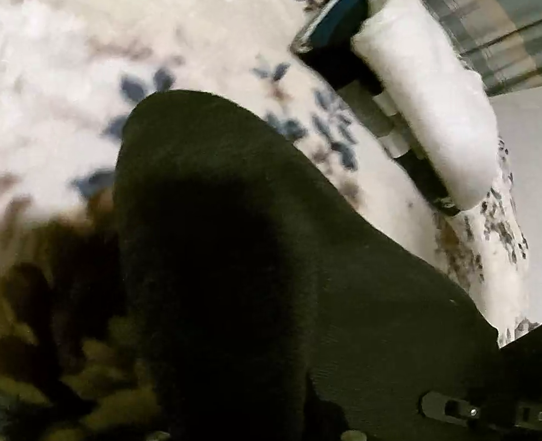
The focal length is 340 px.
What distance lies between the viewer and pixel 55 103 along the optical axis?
14.2 centimetres

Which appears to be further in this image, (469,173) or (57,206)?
(469,173)

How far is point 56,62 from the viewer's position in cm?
14.8

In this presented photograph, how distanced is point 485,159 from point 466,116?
48 mm

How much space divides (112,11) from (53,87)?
8.5 centimetres

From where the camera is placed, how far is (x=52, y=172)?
13.2 centimetres

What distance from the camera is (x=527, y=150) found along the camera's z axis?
0.892 metres

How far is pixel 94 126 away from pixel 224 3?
195mm

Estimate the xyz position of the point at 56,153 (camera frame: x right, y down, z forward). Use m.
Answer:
(-0.101, -0.037, 0.136)

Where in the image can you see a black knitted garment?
[251,255]

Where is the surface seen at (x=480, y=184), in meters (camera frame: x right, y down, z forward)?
(0.221, -0.049, 0.309)

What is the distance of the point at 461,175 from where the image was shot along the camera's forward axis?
30.2 centimetres

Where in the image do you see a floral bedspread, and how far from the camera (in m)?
(5,79), 0.125 m

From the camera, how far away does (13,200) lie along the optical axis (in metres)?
0.117

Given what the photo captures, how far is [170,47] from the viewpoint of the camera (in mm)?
206

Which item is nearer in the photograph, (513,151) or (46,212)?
(46,212)

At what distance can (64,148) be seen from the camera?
14.0 centimetres

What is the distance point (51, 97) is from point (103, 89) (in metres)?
0.031

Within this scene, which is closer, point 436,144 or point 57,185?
point 57,185
